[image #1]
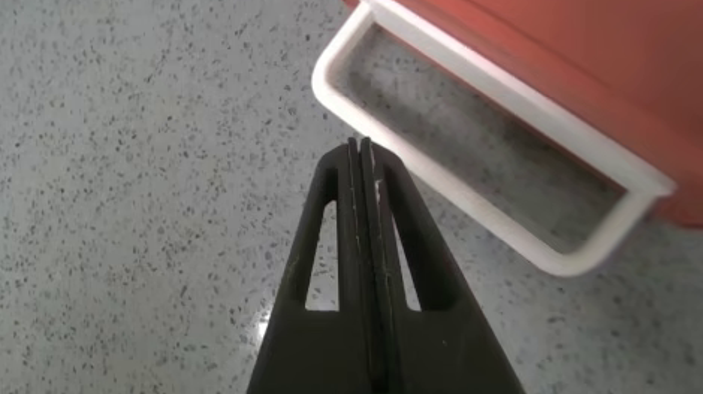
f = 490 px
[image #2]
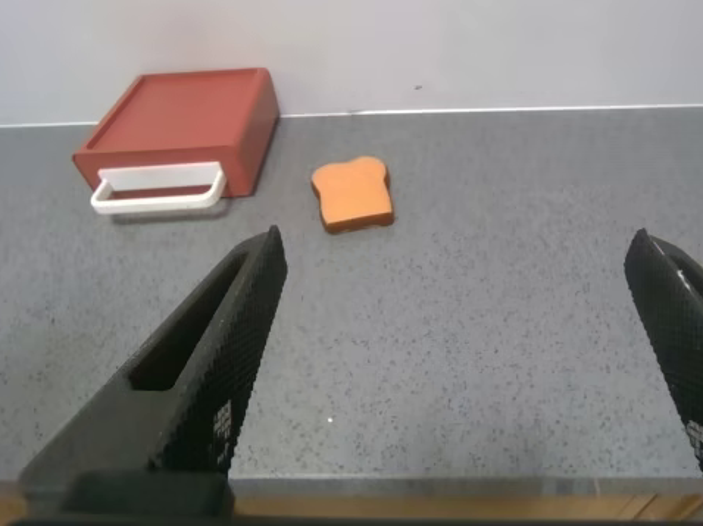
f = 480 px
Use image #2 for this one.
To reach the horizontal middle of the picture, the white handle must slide right.
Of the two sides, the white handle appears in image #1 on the right.
